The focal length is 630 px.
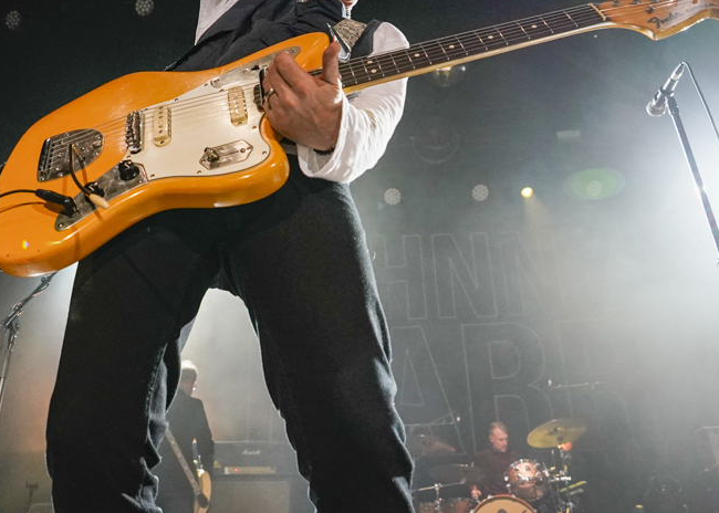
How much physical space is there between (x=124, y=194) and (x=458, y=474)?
5398 mm

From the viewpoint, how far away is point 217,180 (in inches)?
47.0

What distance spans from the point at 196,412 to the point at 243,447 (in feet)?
3.12

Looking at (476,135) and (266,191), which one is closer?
(266,191)

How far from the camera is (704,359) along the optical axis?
7151mm

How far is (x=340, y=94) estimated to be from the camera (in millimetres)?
1200

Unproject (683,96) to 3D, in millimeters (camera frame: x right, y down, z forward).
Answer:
(3196, -1593, 6133)

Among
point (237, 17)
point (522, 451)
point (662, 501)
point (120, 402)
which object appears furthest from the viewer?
point (522, 451)

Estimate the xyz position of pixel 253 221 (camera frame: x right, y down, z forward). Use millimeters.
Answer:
(-213, -73, 1257)

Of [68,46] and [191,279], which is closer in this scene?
[191,279]

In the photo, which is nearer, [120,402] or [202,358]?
[120,402]

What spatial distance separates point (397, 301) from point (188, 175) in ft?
20.7

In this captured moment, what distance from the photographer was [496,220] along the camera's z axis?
7.80 m

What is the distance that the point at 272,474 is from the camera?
5408mm

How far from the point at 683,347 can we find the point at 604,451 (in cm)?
217

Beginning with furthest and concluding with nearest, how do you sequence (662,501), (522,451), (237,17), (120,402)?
(522,451) → (662,501) → (237,17) → (120,402)

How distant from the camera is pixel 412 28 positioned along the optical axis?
19.5 ft

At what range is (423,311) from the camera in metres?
7.48

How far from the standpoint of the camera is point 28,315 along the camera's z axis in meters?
6.13

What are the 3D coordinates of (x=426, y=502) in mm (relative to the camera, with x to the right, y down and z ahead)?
(579, 2124, 5699)

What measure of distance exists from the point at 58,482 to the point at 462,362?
6.42 m

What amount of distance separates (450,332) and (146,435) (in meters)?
6.36

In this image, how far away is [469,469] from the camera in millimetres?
5970
